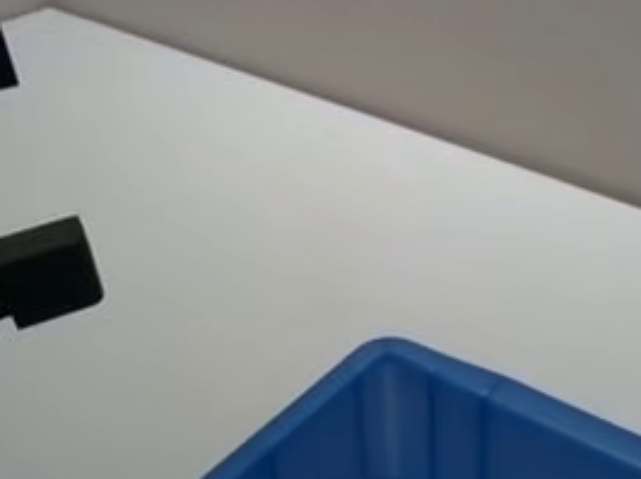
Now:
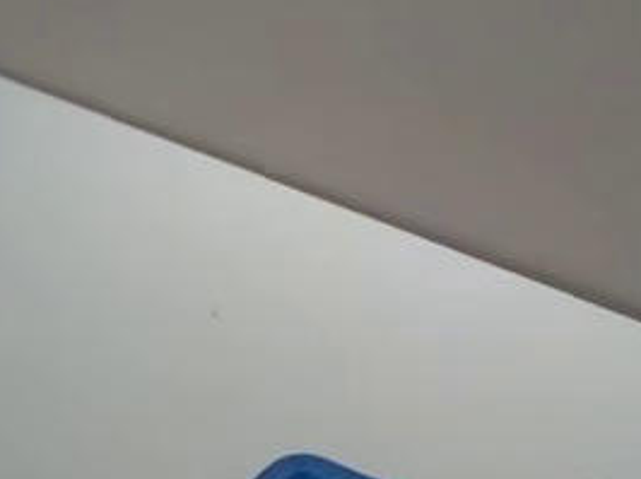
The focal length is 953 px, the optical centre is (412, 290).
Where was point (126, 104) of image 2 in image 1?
[225, 46]
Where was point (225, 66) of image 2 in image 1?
[317, 2]
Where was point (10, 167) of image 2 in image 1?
[118, 106]
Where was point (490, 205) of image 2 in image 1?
[577, 126]
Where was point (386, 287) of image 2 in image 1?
[475, 207]
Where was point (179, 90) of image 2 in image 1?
[274, 29]
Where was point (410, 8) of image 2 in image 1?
out of view
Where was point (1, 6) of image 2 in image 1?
out of view
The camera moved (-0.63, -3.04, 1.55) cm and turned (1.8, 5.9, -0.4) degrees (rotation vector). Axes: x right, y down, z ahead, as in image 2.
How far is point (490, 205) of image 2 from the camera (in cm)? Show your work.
Same point in image 1: (577, 126)
Lens distortion: small
With the camera's turn undone = (577, 126) rotated by (-1.8, -5.9, 0.4) degrees = (478, 159)
Disparity in y = 159 - 205 = -46 px
Pixels from centre = 159 - 290 = -131 px
Depth = (focal length · move down - pixels from centre · move ahead) / disparity = (953 · (-3.04) - (-131) · 1.55) / (-46) = (-2897.12 - (-203.05)) / (-46) = -2694.07 / (-46) = 58.6 cm
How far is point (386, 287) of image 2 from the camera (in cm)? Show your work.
Same point in image 1: (475, 207)
Lens distortion: small
With the camera's turn undone = (475, 207) rotated by (-1.8, -5.9, 0.4) degrees = (377, 237)
Disparity in y = 237 - 287 = -50 px
Pixels from centre = 237 - 290 = -53 px
Depth = (focal length · move down - pixels from centre · move ahead) / disparity = (953 · (-3.04) - (-53) · 1.55) / (-50) = (-2897.12 - (-82.15)) / (-50) = -2814.97 / (-50) = 56.3 cm
